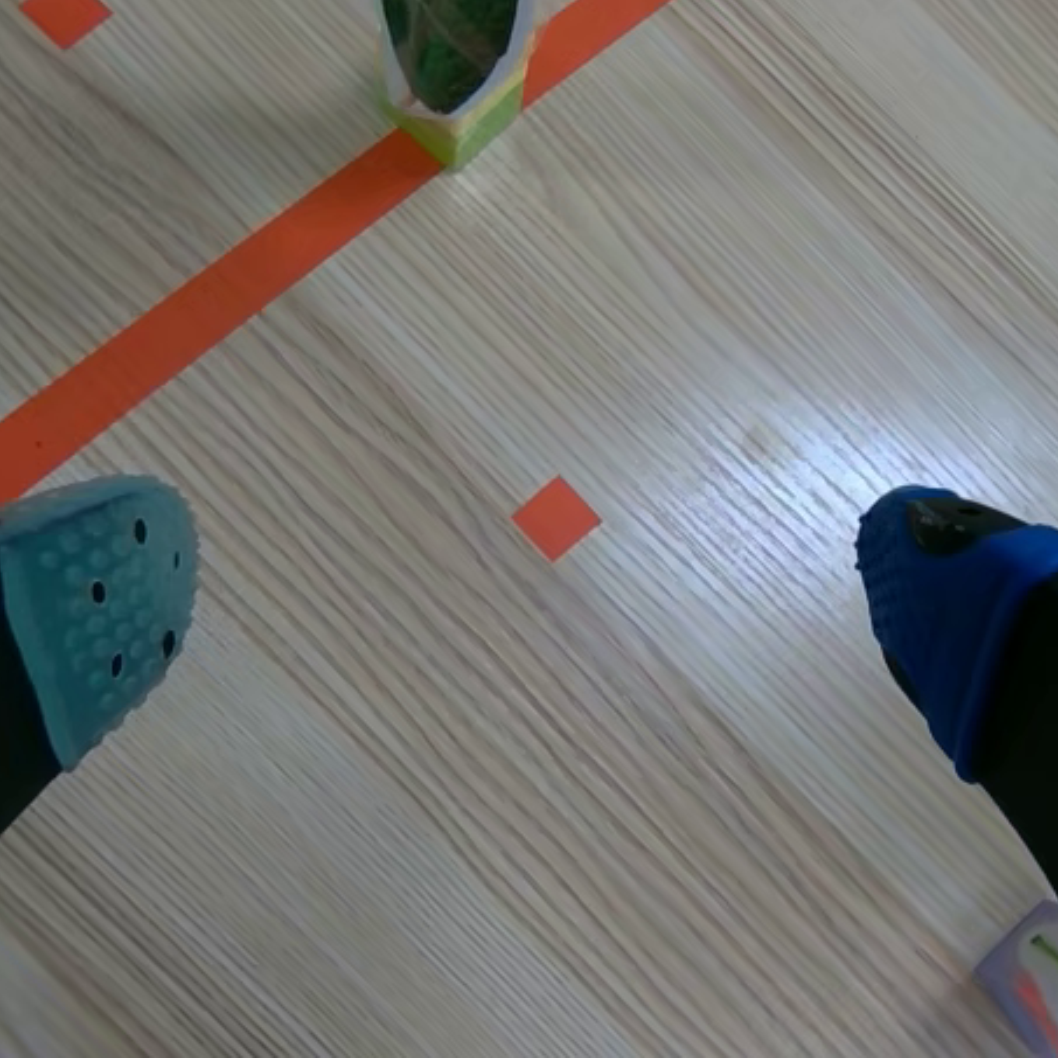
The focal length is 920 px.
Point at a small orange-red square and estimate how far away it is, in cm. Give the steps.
Location: (554, 519)
Opposite edges: (531, 541), (580, 497)
Size in the image = √((580 - 531)² + (541 - 497)²) = 66 px
True size ≈ 2.0 cm
Depth = focal length · true size / size in the image = 920 · 2.0 / 66 = 27.9 cm
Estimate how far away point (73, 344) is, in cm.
25.8
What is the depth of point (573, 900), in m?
0.26
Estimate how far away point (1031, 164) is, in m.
0.34
